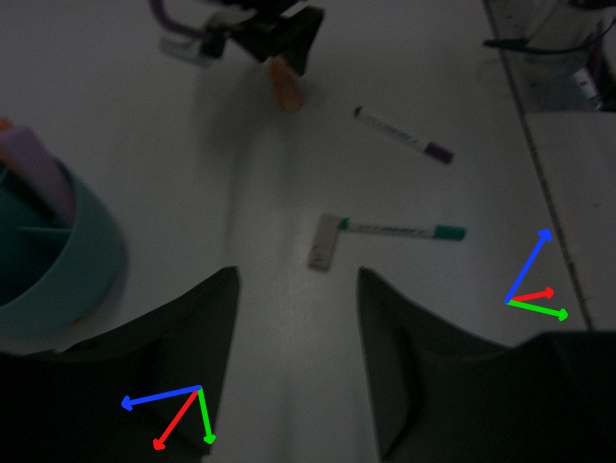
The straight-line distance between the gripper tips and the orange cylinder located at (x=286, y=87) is thirty-six centimetres.
